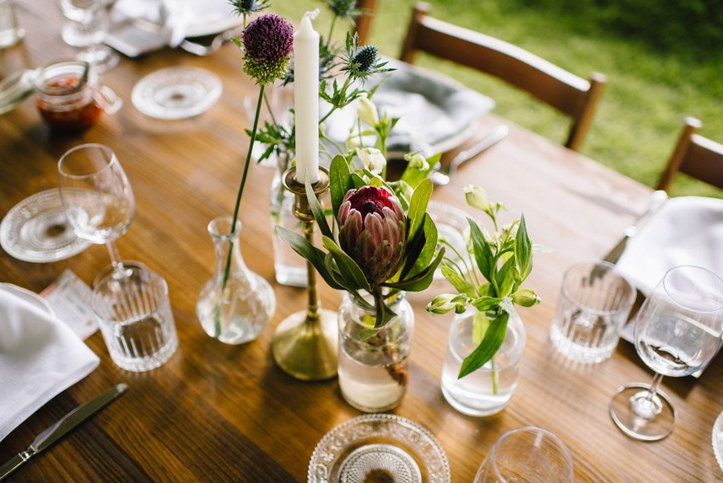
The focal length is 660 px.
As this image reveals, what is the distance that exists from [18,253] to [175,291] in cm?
29

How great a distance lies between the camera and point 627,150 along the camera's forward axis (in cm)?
255

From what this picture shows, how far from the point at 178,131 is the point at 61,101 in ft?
0.73

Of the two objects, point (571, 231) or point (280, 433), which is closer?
point (280, 433)

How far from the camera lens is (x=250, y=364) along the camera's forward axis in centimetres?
94

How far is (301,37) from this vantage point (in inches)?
24.7

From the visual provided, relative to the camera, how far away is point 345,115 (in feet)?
4.11

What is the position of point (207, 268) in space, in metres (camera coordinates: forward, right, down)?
(1.08, -0.25, 0.04)

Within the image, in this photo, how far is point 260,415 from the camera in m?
0.88

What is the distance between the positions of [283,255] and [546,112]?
2007 mm

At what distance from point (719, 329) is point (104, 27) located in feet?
4.77

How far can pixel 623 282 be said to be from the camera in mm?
1002

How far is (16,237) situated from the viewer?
113 cm

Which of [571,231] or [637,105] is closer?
[571,231]

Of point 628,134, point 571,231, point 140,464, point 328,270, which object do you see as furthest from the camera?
point 628,134

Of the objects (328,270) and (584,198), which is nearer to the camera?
(328,270)

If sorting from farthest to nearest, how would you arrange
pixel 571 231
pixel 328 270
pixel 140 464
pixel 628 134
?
pixel 628 134 → pixel 571 231 → pixel 140 464 → pixel 328 270

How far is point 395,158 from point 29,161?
708 millimetres

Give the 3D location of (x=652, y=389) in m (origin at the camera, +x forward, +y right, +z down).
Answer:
(0.88, 0.39, 0.20)

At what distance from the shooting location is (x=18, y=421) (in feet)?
2.80

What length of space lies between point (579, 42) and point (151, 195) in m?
2.40

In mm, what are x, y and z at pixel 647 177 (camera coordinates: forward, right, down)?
(2441, 1067, -239)

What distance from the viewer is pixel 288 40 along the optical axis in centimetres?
67
